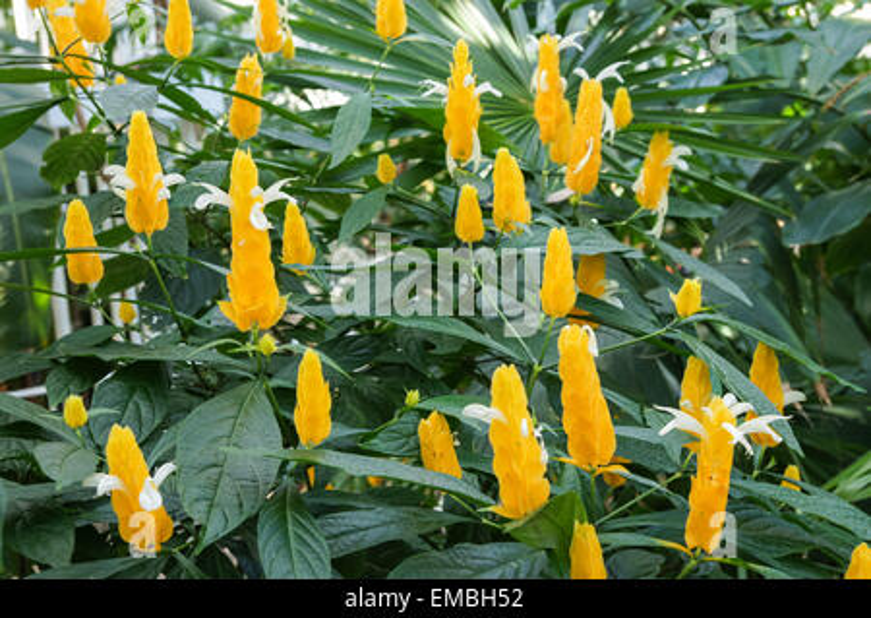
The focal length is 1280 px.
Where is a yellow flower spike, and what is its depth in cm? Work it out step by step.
Location: (250, 254)
Edge pixels: (242, 152), (258, 328)
Span in pixels = √((258 - 242)² + (328 - 152)²) = 177 px
Real span ≈ 11.3 cm
Distance from the camera = focal length × real span / span in pixels = 1280 × 11.3 / 177 = 81.7 cm
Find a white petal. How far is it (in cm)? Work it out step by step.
Location: (682, 423)
Edge pixels: (655, 407), (707, 432)
Span in pixels = √((707 - 655)² + (432 - 407)²) = 58 px
Real span ≈ 3.6 cm
Distance from the camera = focal length × real span / span in pixels = 1280 × 3.6 / 58 = 79.4 cm
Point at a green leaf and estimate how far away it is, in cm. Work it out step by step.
Location: (382, 471)
Edge pixels: (250, 452), (492, 500)
Span in pixels = √((492 - 250)² + (500 - 452)²) = 247 px
Real span ≈ 13.7 cm
Distance from the camera = focal length × real span / span in pixels = 1280 × 13.7 / 247 = 71.0 cm
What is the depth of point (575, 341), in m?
0.756
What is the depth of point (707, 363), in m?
0.879
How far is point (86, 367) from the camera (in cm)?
90.7
